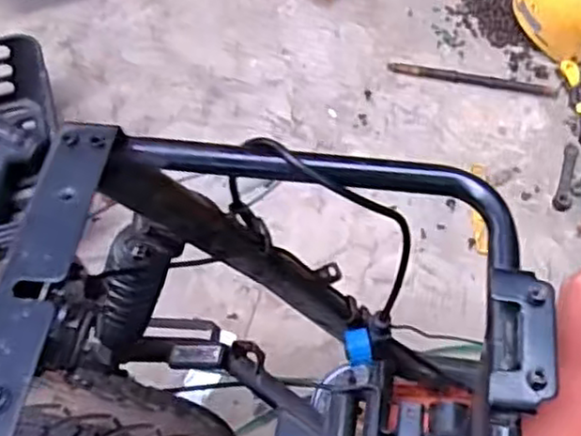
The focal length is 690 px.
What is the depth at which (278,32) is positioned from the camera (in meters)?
1.266

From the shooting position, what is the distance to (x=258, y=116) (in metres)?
1.186

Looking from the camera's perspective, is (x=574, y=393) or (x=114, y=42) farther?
(x=114, y=42)

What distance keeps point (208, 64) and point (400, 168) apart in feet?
2.934

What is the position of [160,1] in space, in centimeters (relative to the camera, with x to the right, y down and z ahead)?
(-23.5, -40.6, 133.8)

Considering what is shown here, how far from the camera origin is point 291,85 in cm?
122.0

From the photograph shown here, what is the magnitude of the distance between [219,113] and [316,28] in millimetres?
253

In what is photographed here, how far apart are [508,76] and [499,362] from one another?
0.960 m

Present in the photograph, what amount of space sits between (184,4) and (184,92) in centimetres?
22.9

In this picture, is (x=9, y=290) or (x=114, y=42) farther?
(x=114, y=42)

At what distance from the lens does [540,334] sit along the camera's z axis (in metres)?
0.331

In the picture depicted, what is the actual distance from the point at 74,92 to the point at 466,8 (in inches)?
28.18

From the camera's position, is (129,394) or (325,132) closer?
(129,394)

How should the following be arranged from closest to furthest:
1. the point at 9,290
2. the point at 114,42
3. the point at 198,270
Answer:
the point at 9,290, the point at 198,270, the point at 114,42

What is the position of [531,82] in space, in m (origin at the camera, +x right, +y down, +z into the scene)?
(0.435, -0.244, 1.184)

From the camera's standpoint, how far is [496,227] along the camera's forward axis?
0.378 meters

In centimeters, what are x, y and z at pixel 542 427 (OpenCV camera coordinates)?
(14.4, 11.8, 37.5)

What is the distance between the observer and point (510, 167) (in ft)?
3.670

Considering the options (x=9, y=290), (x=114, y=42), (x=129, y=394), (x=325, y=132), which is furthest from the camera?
(x=114, y=42)

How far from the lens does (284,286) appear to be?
57.4 cm

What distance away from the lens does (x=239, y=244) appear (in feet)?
1.697

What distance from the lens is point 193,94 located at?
3.935 ft

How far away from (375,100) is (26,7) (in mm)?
648
